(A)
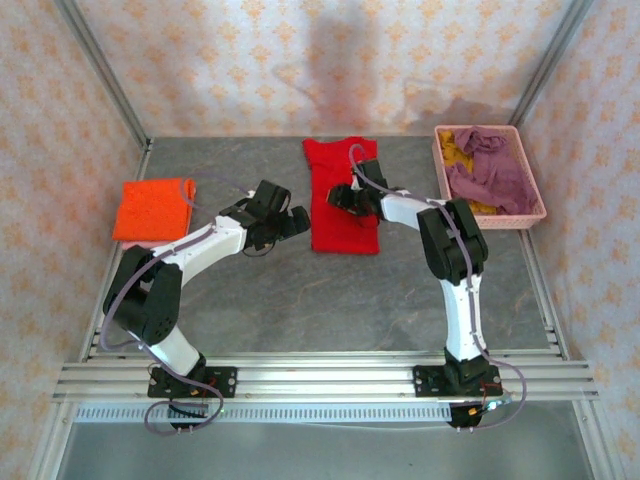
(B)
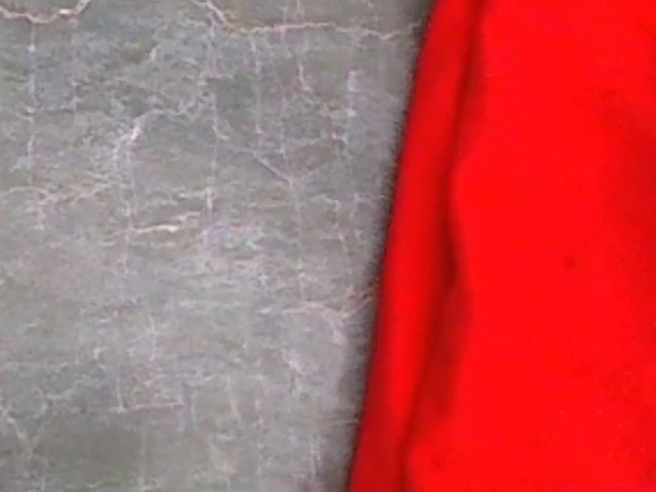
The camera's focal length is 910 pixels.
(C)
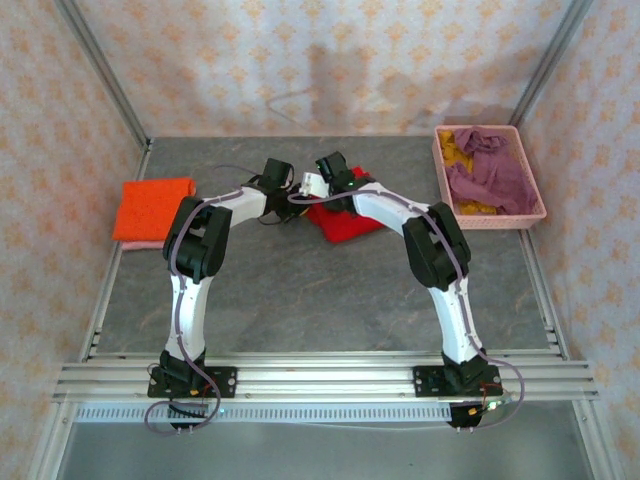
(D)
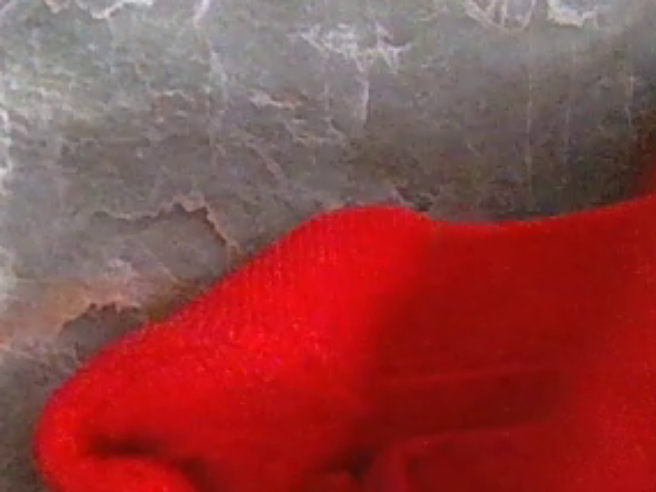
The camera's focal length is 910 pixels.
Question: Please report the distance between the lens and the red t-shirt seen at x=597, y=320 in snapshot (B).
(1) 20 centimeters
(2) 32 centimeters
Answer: 1

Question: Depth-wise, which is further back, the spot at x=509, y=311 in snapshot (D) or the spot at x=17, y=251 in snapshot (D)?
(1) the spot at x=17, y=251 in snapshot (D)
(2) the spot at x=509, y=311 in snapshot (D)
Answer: 2

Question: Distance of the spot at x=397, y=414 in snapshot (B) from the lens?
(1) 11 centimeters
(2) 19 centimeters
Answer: 2

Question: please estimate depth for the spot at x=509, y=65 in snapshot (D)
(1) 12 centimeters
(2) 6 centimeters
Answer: 1

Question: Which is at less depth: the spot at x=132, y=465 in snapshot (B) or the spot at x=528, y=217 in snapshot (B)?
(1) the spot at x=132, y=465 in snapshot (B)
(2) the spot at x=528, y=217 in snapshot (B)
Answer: 1

